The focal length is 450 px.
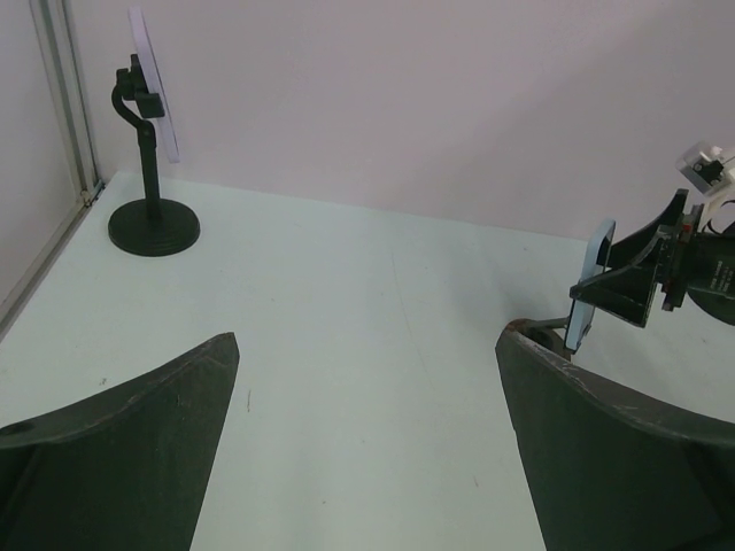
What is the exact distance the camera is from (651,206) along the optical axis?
812 millimetres

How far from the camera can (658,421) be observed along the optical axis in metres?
0.075

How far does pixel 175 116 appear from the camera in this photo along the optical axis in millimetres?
636

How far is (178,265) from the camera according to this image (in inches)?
22.37

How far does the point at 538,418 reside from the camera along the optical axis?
0.112m

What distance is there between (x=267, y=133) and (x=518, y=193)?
0.427 meters

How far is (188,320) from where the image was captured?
0.508m

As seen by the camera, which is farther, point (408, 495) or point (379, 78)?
point (379, 78)

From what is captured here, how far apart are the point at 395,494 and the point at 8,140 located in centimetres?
56.1

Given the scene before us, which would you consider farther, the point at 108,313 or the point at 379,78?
the point at 379,78

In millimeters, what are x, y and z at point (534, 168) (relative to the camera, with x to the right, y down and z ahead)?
(270, -184, 739)

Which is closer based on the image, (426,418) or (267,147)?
(426,418)

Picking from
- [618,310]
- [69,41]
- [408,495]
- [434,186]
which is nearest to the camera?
[408,495]

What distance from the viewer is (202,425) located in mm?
121

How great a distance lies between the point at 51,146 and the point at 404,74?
1.578 feet

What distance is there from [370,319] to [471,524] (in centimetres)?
25.6

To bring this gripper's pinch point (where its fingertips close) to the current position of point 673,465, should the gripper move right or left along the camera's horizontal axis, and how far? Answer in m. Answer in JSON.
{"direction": "right", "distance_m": 0.044}

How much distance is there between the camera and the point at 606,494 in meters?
0.080

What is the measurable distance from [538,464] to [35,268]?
63.7 cm

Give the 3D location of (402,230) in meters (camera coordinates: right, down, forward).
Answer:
(0.051, -0.081, 0.739)

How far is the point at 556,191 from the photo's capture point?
2.535 feet

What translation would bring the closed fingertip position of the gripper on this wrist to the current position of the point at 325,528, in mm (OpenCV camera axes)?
(-37, 196, 232)

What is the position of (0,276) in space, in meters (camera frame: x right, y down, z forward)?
(-0.422, -0.004, 0.505)

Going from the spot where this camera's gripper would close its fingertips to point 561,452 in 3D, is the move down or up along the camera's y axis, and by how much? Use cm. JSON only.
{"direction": "down", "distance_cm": 2.1}

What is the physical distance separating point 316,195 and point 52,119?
36.9 centimetres

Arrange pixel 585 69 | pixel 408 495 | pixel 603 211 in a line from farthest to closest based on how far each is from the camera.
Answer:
pixel 603 211
pixel 585 69
pixel 408 495

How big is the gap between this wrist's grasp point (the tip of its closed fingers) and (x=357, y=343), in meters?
0.395
